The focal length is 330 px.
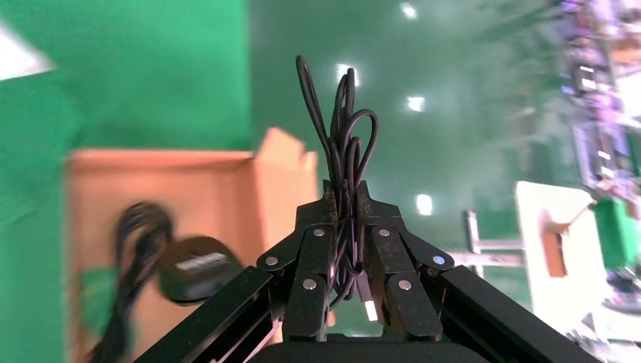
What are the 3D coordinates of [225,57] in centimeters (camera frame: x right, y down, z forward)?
(-13.4, -17.6, 45.2)

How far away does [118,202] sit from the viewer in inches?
13.09

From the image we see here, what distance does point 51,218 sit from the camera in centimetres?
29.8

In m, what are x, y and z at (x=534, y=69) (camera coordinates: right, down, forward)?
(1.358, -0.738, 2.092)

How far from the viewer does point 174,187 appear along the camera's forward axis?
14.66 inches

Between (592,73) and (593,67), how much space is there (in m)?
0.05

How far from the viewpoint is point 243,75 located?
467mm

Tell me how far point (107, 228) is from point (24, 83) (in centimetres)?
15.0

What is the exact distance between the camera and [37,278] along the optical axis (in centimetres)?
28.6

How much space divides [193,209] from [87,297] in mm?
130

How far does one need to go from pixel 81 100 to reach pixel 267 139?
20.1cm

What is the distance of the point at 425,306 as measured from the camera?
8.0 cm

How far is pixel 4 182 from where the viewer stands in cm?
28.1

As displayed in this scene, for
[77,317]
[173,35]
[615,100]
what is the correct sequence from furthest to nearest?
[615,100]
[173,35]
[77,317]

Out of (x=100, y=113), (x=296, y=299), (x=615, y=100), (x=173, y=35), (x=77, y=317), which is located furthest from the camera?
(x=615, y=100)

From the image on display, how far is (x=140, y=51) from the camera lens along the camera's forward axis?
14.82 inches

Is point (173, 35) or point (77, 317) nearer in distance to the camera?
point (77, 317)

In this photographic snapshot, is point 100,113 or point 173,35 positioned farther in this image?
point 173,35

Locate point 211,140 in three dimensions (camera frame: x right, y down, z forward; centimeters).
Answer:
(-14.1, -5.7, 41.8)

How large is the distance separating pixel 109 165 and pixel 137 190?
0.04 m

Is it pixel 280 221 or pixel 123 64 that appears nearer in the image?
pixel 123 64

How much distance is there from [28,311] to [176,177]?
17.3 cm

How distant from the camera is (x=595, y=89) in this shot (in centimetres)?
257.5
